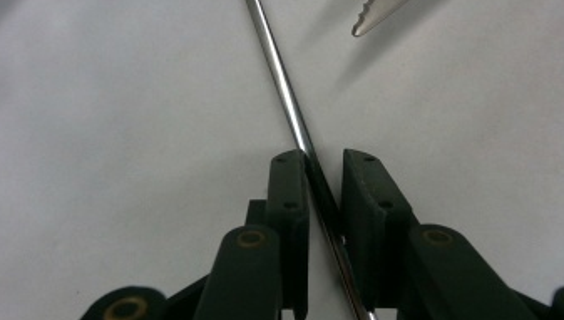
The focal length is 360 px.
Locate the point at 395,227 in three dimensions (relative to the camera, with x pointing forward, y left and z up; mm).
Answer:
(69, -22, -13)

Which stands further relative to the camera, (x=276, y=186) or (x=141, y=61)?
(x=141, y=61)

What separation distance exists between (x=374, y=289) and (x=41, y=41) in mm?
115

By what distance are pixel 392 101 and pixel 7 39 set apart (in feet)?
0.384

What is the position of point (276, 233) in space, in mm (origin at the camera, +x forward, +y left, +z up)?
(68, 1, -14)

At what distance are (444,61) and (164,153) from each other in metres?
0.091

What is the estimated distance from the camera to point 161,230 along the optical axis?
110 mm

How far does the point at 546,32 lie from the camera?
0.112 m

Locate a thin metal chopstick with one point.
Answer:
(300, 126)

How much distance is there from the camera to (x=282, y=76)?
110 millimetres

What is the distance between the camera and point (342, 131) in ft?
0.364

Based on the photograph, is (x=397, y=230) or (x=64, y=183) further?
(x=64, y=183)

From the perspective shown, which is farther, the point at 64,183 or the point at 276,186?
the point at 64,183

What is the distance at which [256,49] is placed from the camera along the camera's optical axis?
0.110m

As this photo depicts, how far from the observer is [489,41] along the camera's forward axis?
0.367 feet

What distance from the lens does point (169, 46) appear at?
110 millimetres

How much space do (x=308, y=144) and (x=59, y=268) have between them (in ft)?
0.272

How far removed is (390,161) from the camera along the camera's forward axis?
0.364ft
